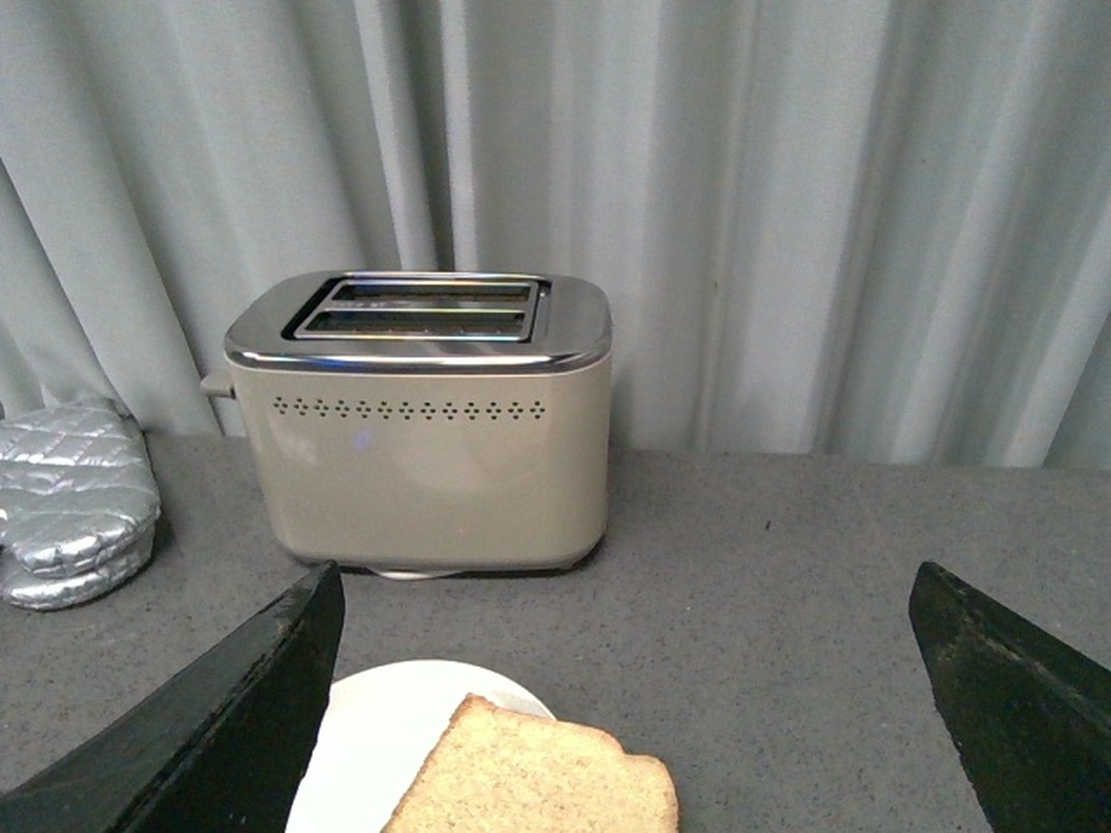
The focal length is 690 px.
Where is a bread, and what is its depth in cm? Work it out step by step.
Pixel: (504, 771)
Endpoints: (424, 764), (662, 764)
Apparent span = 662 − 424 = 238 px
Physical span ≈ 12.4 cm
Distance from the camera = focal length × physical span / apparent span = 690 × 12.4 / 238 = 35.9 cm
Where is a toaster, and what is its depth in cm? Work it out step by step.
Pixel: (426, 408)
Endpoints: (245, 422), (607, 427)
Apparent span = √((607 − 245)² + (427 − 422)²) = 362 px
Physical span ≈ 23.5 cm
Distance from the camera = focal length × physical span / apparent span = 690 × 23.5 / 362 = 44.8 cm
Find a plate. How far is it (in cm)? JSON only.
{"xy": [387, 715], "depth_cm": 40.5}
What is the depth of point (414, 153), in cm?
54.8
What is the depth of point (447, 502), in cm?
46.1
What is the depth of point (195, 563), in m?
0.52
